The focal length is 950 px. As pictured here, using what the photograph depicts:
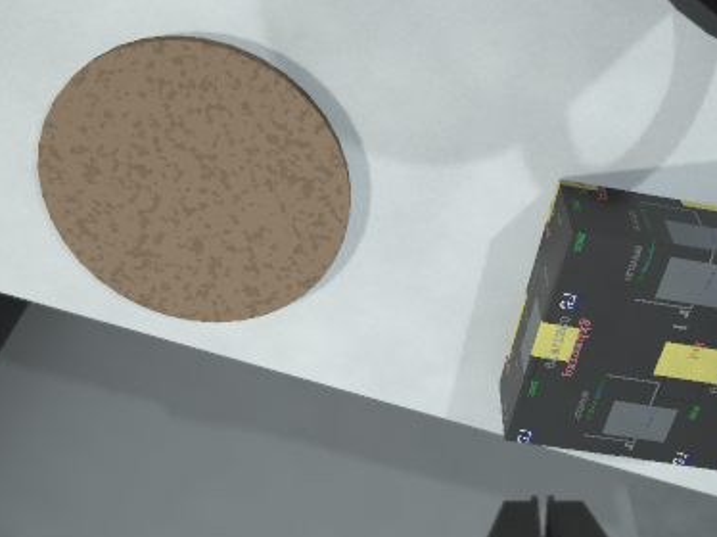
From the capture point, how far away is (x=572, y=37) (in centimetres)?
25.2

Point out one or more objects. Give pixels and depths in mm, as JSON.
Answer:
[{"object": "box", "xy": [652, 325], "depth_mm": 260}, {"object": "coaster", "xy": [194, 179], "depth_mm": 276}]

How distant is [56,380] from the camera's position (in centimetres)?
73.5

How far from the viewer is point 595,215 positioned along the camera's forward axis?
25.5 centimetres

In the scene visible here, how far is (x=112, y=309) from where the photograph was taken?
306 millimetres

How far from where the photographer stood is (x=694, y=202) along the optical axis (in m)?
0.27

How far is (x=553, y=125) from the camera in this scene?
264mm

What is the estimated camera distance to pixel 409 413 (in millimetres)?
840
